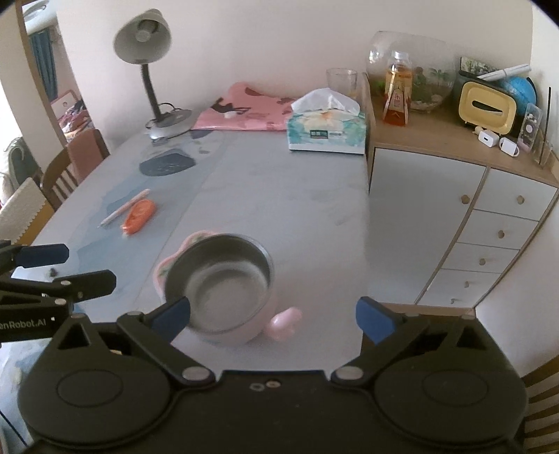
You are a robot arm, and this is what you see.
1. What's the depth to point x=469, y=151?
45.6 centimeters
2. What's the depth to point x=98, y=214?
50.0 centimeters
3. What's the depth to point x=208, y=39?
66.3 centimeters
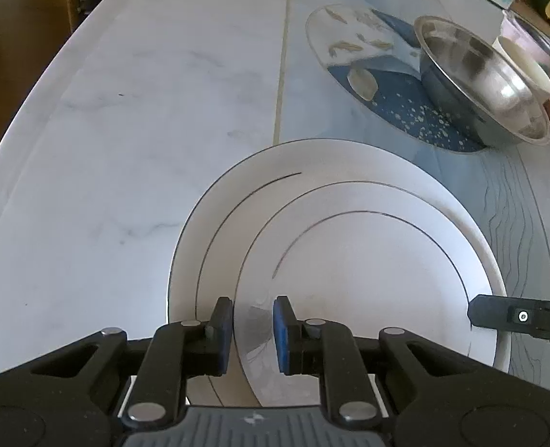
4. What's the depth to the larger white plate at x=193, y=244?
15.9 centimeters
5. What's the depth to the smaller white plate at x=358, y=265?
18.8 centimeters
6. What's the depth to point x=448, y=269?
19.6 centimeters
